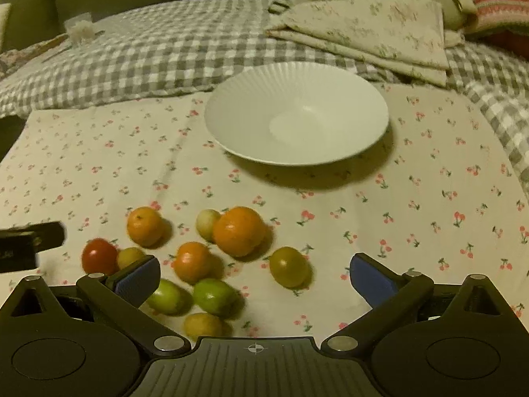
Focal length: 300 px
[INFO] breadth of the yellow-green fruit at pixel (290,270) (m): 0.027
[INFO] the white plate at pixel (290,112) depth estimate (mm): 368
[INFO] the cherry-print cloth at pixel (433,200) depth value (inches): 10.0
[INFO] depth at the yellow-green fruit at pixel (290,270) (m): 0.209
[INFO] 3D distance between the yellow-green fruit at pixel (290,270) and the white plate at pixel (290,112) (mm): 223
